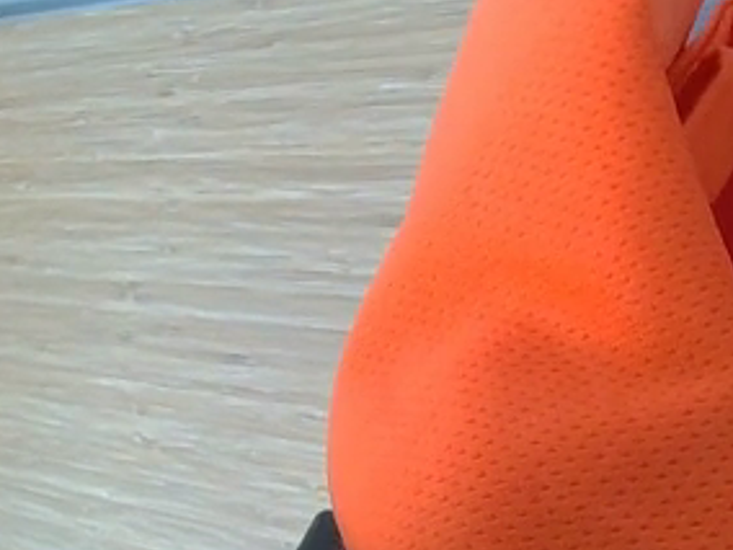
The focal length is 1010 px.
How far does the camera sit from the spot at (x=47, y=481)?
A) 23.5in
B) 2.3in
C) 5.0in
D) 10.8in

A

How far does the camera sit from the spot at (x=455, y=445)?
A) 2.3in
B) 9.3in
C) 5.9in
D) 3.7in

D

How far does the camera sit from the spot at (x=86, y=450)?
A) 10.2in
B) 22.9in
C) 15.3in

B

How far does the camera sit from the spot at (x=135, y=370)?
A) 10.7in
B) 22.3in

B

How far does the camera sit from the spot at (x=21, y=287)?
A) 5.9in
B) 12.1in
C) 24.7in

C

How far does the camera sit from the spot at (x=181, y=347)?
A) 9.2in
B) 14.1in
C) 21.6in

C

